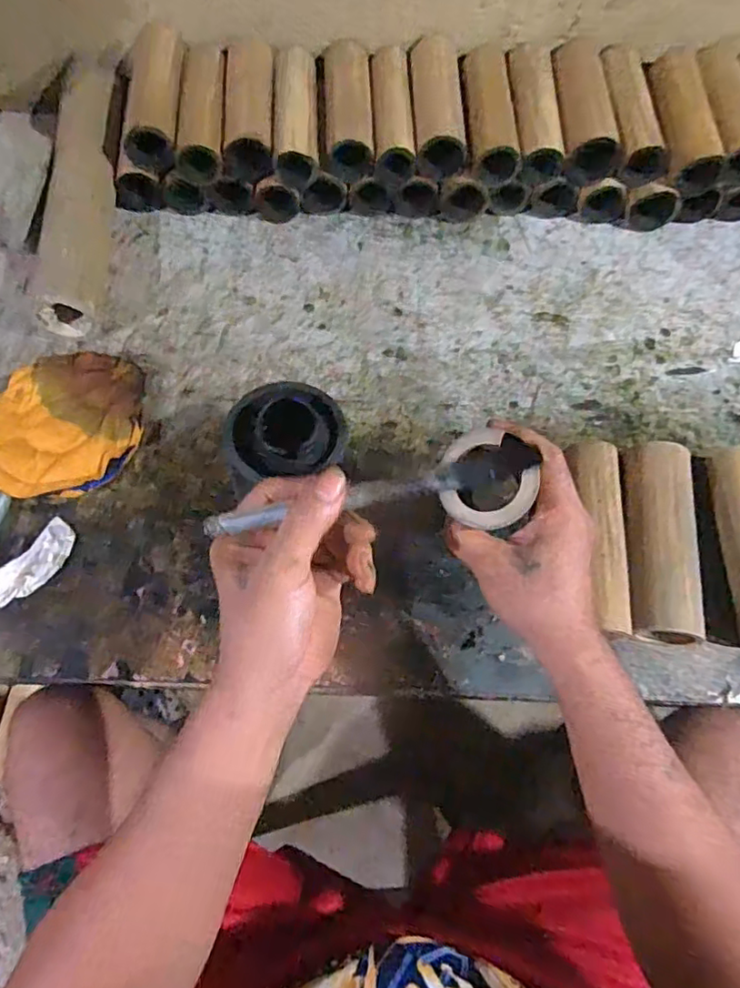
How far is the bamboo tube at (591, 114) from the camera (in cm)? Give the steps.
Edges: (579, 40), (596, 183)
True size ≈ 16.8 cm
Size in the image = √((596 − 579)² + (183 − 40)²) = 144 px
Focal length ≈ 580 px
Depth = focal length × true size ÷ size in the image = 580 × 16.8 ÷ 144 = 67.7 cm
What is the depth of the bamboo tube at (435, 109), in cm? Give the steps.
Edges: (430, 37), (444, 180)
True size ≈ 16.9 cm
Size in the image = √((444 − 430)² + (180 − 37)²) = 144 px
Depth = focal length × true size ÷ size in the image = 580 × 16.9 ÷ 144 = 68.1 cm
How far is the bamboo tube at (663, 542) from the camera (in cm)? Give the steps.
Edges: (653, 441), (670, 642)
True size ≈ 18.1 cm
Size in the image = √((670 − 653)² + (642 − 441)²) = 202 px
Depth = focal length × true size ÷ size in the image = 580 × 18.1 ÷ 202 = 52.0 cm
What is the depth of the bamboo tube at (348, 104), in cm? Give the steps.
Edges: (346, 41), (350, 184)
True size ≈ 17.1 cm
Size in the image = √((350 − 346)² + (184 − 41)²) = 143 px
Depth = focal length × true size ÷ size in the image = 580 × 17.1 ÷ 143 = 69.4 cm
